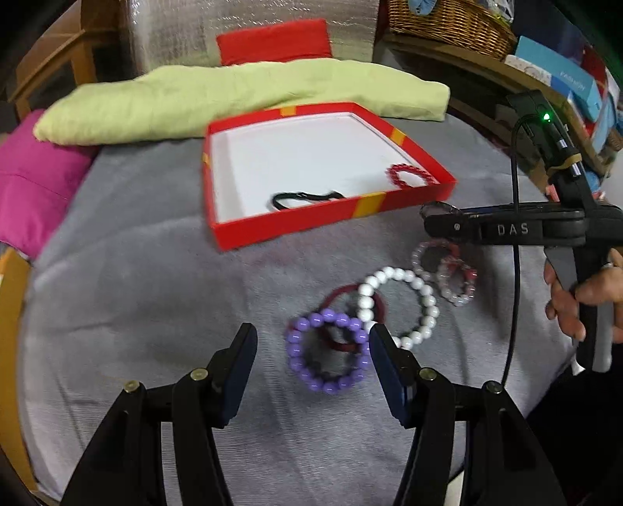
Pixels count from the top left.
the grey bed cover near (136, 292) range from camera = 17 centimeters.
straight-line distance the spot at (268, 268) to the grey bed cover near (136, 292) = 12 centimeters.
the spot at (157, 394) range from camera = 7 centimeters.
